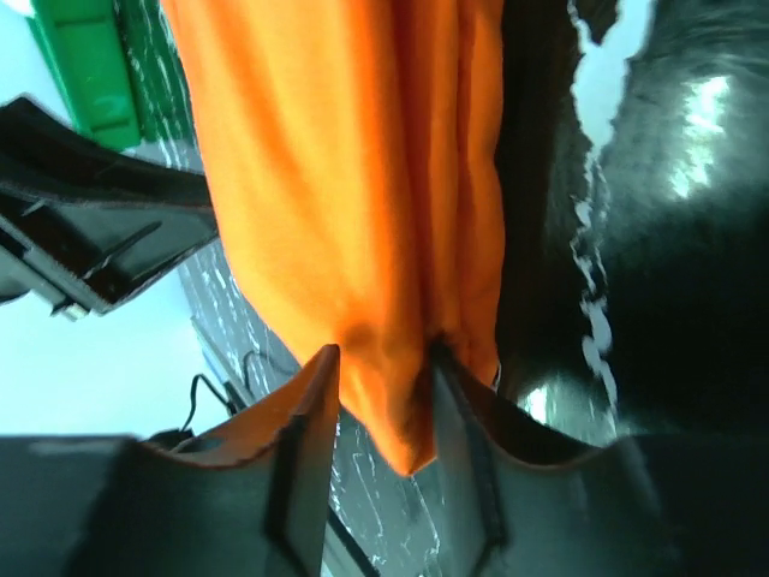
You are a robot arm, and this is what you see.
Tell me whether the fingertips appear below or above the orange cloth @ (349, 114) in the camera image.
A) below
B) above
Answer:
A
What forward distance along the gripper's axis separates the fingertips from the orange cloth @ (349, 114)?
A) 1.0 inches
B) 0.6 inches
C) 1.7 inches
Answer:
B
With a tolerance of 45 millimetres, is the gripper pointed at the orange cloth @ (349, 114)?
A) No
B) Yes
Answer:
A
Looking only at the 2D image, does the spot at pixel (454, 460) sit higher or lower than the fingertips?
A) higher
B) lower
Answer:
B
